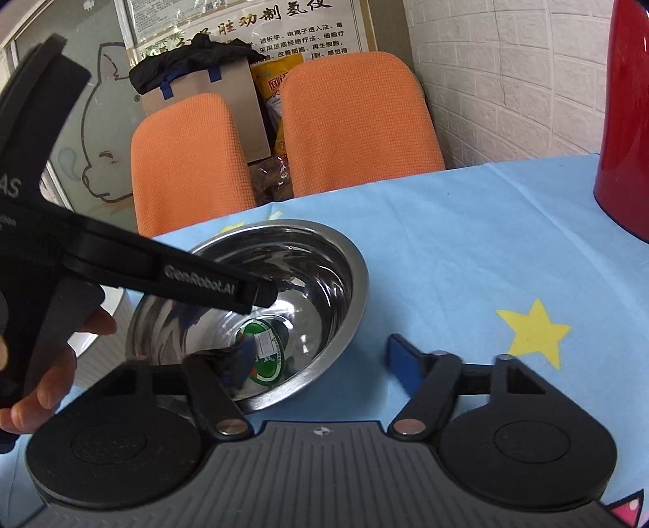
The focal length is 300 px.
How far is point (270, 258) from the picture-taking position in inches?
7.57

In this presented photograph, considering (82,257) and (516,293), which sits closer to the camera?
(82,257)

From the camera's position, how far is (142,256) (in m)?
0.089

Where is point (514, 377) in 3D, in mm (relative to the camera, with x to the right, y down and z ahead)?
(59, 35, 75)

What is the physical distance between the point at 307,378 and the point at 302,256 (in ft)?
0.289

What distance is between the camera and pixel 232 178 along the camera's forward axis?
67.4 centimetres

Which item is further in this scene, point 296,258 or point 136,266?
point 296,258

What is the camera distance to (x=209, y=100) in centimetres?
62.4

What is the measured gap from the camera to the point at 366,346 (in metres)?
0.165

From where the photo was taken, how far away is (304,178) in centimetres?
71.0

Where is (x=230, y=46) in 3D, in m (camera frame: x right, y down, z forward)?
(-0.302, -0.710, 0.767)

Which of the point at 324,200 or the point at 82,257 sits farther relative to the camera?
the point at 324,200

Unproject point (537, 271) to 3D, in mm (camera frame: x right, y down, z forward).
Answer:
(150, 4, 174)

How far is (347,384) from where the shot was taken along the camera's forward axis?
0.489ft

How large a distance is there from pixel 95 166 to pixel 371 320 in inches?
63.18

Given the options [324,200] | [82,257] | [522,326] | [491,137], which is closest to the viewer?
[82,257]

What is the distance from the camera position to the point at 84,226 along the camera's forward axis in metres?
0.075

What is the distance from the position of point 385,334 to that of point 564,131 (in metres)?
0.488

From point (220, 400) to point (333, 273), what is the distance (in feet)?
0.347

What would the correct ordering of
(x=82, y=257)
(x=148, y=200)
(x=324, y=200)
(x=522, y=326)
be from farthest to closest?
(x=148, y=200) > (x=324, y=200) > (x=522, y=326) > (x=82, y=257)

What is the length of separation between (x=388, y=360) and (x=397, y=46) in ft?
3.897

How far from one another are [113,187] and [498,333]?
1.640 metres

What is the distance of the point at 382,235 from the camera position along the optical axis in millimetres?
241
